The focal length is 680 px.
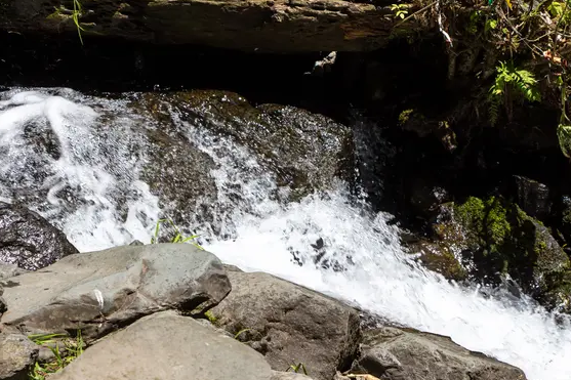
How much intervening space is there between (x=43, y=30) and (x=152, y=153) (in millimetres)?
1608

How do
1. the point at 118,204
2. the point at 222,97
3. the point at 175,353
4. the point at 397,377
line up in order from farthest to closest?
the point at 222,97 > the point at 118,204 > the point at 397,377 > the point at 175,353

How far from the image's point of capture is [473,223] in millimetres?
6868

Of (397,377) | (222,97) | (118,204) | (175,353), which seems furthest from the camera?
(222,97)

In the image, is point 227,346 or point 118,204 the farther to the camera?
point 118,204

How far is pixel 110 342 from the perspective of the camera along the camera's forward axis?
9.45 ft

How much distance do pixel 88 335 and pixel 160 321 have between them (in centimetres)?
44

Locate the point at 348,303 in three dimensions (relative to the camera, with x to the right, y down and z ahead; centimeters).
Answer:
(52, 94, 561)

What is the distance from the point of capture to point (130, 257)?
3615 millimetres

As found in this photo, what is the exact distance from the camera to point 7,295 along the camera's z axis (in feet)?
11.1

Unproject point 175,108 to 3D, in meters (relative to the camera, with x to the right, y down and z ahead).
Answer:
(-1.10, -0.82, 6.76)

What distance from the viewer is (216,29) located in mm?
6484

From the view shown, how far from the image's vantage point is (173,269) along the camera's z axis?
11.4 feet

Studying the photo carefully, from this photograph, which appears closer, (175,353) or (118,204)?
(175,353)

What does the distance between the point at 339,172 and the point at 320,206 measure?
21.3 inches

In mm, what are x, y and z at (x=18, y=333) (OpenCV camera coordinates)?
(-1219, 657, 3078)

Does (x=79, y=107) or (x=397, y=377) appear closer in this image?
(x=397, y=377)

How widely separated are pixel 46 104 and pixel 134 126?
866 mm

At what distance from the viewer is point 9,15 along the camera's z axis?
628 centimetres

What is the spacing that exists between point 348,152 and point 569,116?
2168 millimetres

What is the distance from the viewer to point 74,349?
313 cm

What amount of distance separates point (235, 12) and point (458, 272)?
10.7 feet

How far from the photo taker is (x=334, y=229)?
20.9 feet
